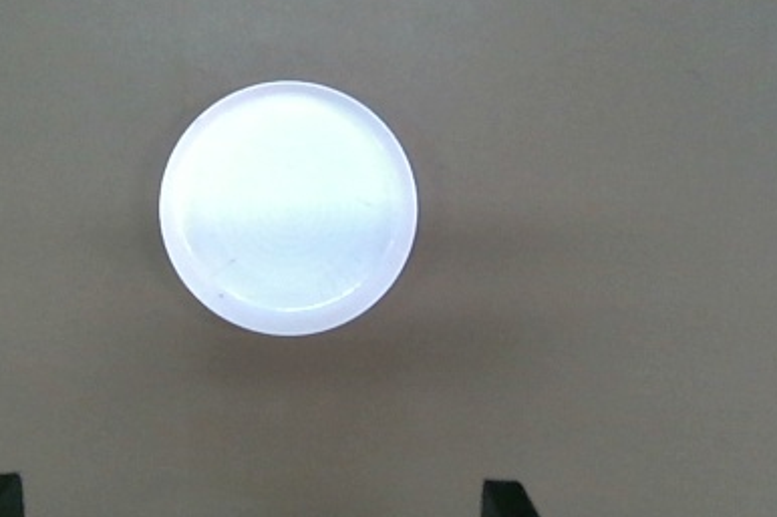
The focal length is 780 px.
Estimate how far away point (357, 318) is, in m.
0.588
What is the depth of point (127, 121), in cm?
56.4
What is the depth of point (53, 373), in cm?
59.2
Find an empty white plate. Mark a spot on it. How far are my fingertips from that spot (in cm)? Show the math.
Where the fingertips would meet: at (260, 497), depth ≈ 16.4 cm
Empty white plate: at (286, 212), depth ≈ 56.7 cm
Forward = object depth - fingertip depth = 56.7 - 16.4 = 40.3 cm
Right of the fingertips ≈ -0.7 cm
Down from the fingertips ≈ -6.1 cm
Distance = √(forward² + right² + down²) = √(40.3² + (-0.7)² + (-6.1)²) = 40.8 cm
